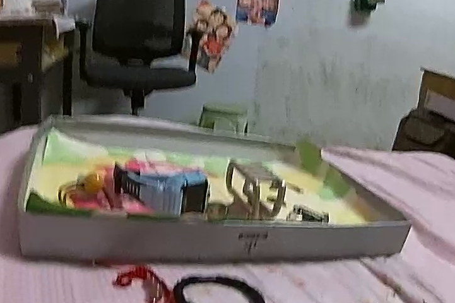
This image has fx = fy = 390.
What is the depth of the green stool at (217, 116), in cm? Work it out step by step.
Physical span ≈ 24.6 cm
Opposite edges: (201, 115), (248, 120)
Apparent span = √((248 − 201)² + (120 − 115)²) = 47 px
Distance from the camera = focal length × physical span ÷ apparent span = 390 × 24.6 ÷ 47 = 204.1 cm
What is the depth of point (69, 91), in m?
1.950
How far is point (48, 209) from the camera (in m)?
0.225
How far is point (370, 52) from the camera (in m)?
2.261
